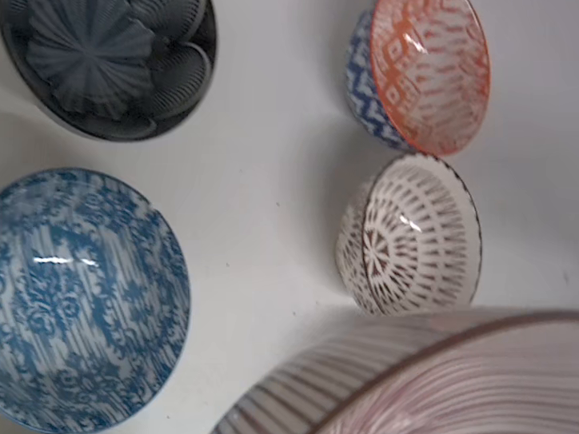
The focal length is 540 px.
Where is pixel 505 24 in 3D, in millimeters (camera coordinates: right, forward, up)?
(182, 572, 155)

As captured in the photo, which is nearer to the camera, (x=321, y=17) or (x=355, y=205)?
(x=355, y=205)

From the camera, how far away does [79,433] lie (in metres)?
0.224

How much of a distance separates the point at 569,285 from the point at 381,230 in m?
0.278

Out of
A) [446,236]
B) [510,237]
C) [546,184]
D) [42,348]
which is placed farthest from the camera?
[546,184]

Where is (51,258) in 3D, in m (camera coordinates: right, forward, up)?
(-0.128, 0.271, -0.020)

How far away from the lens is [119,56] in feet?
1.008

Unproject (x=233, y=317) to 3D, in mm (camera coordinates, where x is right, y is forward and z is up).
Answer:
(-38, 351, -63)

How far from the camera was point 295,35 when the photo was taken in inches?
16.23

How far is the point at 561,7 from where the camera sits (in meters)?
0.633

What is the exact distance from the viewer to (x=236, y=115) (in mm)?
372

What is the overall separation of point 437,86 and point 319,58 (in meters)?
0.094

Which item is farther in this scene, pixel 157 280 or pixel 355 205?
pixel 355 205

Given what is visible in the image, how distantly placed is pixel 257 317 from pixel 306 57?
7.05 inches

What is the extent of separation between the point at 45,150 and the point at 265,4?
18.8 cm

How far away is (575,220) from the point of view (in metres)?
0.618

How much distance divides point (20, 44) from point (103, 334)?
0.476 ft

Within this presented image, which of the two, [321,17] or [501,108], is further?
[501,108]

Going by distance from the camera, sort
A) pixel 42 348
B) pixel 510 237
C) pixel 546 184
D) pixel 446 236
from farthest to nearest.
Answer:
pixel 546 184
pixel 510 237
pixel 446 236
pixel 42 348

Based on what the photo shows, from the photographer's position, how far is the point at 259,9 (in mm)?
394

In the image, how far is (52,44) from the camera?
281 millimetres

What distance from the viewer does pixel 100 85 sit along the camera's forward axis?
0.980 ft

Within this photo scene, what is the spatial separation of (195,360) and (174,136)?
13.3cm
